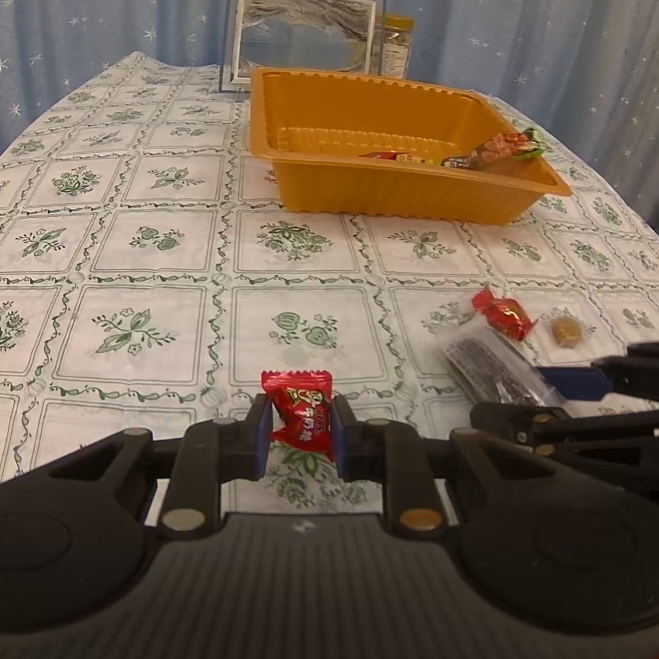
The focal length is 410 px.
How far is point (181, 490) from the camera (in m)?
0.068
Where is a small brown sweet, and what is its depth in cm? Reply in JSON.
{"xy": [565, 328], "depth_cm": 24.2}
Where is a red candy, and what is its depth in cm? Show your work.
Pixel: (300, 394)
Edge pixels: (296, 371), (296, 447)
Size in the image = 447 - 371 = 76 px
Actual size ≈ 3.1 cm
Depth = focal length · actual size / size in the image = 410 · 3.1 / 76 = 16.7 cm
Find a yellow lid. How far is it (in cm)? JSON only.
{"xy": [393, 21], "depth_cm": 48.6}
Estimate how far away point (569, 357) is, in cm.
23.6
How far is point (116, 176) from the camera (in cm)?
33.2
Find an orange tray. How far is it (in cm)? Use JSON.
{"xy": [312, 122], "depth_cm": 41.6}
